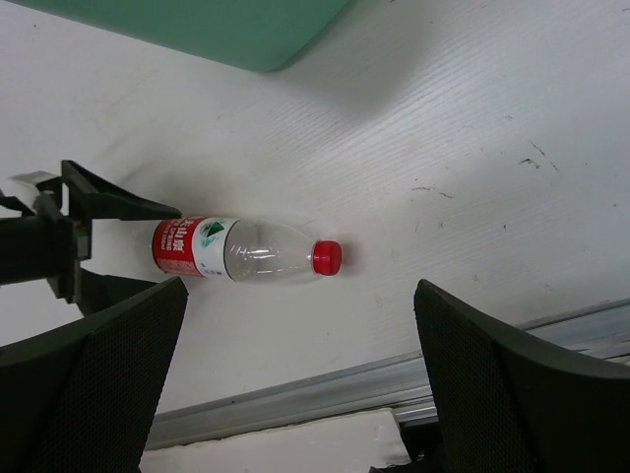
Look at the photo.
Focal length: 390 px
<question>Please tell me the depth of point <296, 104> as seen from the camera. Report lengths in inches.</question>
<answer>14.7 inches</answer>
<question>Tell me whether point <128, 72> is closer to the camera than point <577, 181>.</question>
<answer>no</answer>
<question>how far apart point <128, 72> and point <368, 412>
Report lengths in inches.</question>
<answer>18.4 inches</answer>
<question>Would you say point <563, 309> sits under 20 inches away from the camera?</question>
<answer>yes</answer>
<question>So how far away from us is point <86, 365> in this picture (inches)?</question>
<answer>3.4 inches</answer>
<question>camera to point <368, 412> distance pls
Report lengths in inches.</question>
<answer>15.8 inches</answer>
